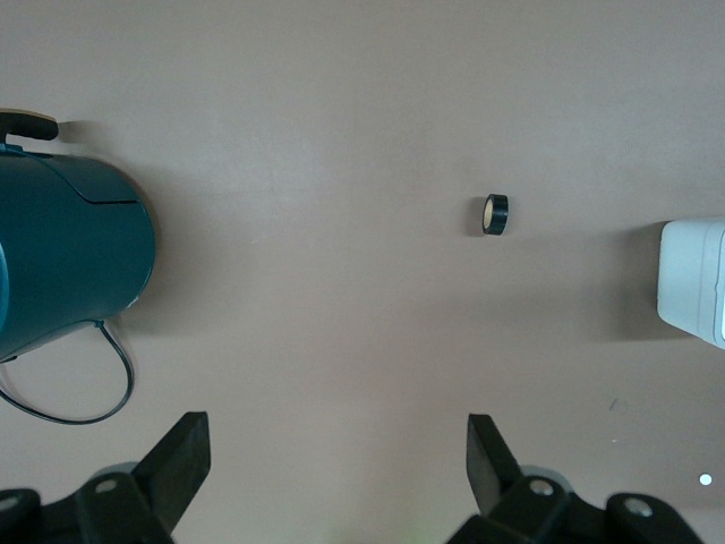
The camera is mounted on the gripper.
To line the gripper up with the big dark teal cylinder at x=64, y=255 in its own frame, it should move 29.3 cm to the left and 5.9 cm up.
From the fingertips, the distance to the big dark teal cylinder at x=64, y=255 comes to 40.9 cm.
